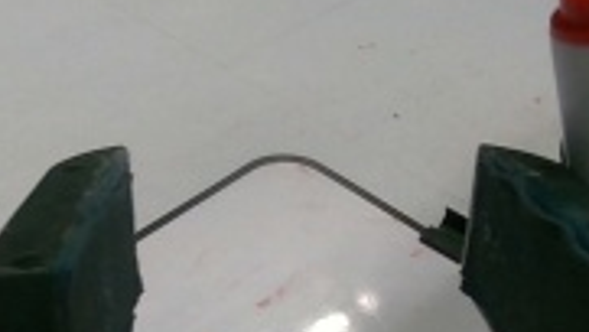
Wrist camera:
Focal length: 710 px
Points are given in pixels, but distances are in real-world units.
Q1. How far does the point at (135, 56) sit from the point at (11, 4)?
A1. Approximately 7.4 cm.

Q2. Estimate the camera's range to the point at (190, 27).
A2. Approximately 34.1 cm.

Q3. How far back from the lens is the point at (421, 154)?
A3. Approximately 28.1 cm.

